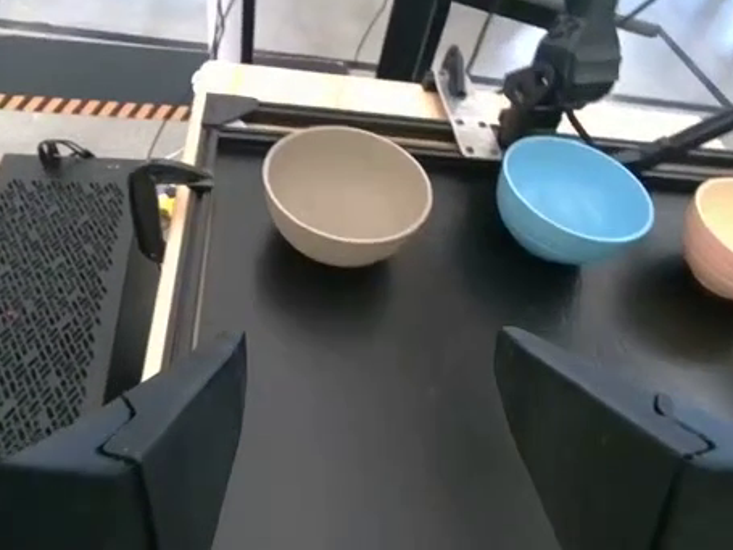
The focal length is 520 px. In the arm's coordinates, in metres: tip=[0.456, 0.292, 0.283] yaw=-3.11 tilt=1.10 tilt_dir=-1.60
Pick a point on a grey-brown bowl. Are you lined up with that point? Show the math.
Grey-brown bowl: pixel (347, 192)
Spot straight below the gripper: below the image
Error right in the image ≈ 0.036 m
Error up in the image ≈ 0.340 m
Image right, in the arm's axes = (cos(yaw), sin(yaw)) = (cos(-3.11), sin(-3.11)) = (-1.000, -0.032)
Image up, in the arm's axes = (-sin(yaw), cos(yaw)) = (0.032, -1.000)
Move = error right × image right + error up × image up = 0.036 × (-1.000, -0.032) + 0.340 × (0.032, -1.000) = (-0.025, -0.341) m
Goal = tip + move = (0.456, 0.292) + (-0.025, -0.341) = (0.431, -0.049) m
Length of the move = √((-0.025)² + (-0.341)²) = 0.342 m
Lined up (within 0.02 m)? 0.342 ≥ 0.02, so no
